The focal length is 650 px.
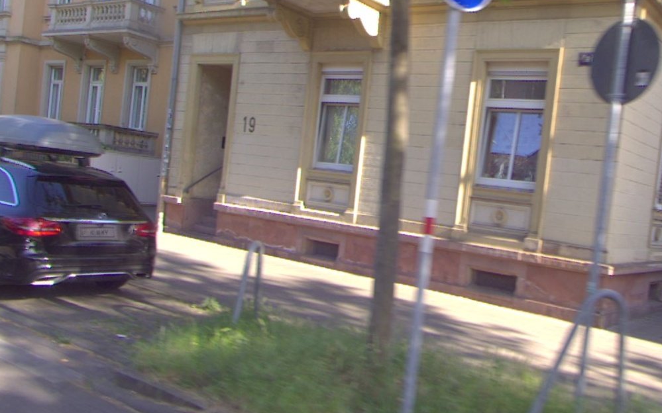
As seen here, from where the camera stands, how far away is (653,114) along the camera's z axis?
9.52 metres

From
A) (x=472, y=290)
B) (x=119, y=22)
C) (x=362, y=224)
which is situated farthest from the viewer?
(x=119, y=22)

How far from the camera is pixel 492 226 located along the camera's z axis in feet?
32.5

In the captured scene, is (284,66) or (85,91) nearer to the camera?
(284,66)

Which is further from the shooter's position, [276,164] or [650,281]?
[276,164]

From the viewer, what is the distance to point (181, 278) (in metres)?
9.51

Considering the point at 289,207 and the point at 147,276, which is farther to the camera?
the point at 289,207

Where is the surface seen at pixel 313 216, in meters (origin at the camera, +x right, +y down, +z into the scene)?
(-0.28, 0.18, 12.22)

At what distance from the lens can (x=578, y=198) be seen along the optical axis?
354 inches

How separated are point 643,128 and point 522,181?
6.44 ft

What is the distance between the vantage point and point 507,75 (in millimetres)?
9981

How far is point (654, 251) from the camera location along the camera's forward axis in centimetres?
1017

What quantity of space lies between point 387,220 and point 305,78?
8.30 meters

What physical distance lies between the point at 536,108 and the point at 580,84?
858mm

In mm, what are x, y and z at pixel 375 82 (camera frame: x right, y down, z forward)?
(795, -2078, 11434)

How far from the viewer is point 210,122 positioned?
15153mm

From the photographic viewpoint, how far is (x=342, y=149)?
40.6 ft

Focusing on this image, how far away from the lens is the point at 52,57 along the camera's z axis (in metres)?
26.5

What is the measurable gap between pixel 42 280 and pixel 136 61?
17.0 m

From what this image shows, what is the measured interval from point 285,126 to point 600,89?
8810mm

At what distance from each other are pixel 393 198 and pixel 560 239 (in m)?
5.36

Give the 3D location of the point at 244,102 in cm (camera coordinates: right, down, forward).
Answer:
(-166, -200, 1361)

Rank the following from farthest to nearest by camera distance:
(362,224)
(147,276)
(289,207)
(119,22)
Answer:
(119,22) → (289,207) → (362,224) → (147,276)
